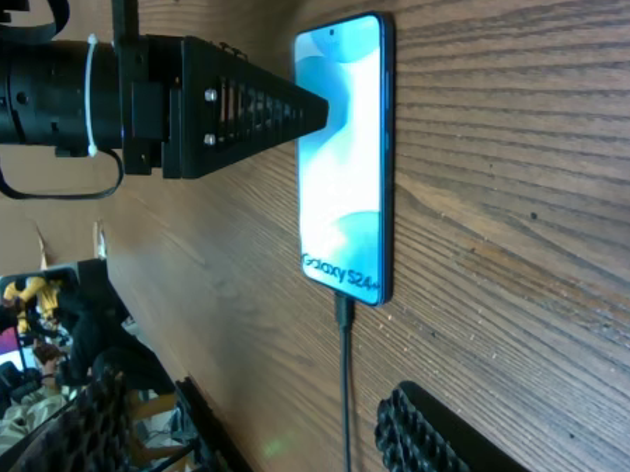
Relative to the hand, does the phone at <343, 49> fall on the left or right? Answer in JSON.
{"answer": "right"}
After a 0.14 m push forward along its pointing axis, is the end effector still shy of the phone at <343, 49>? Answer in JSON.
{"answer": true}
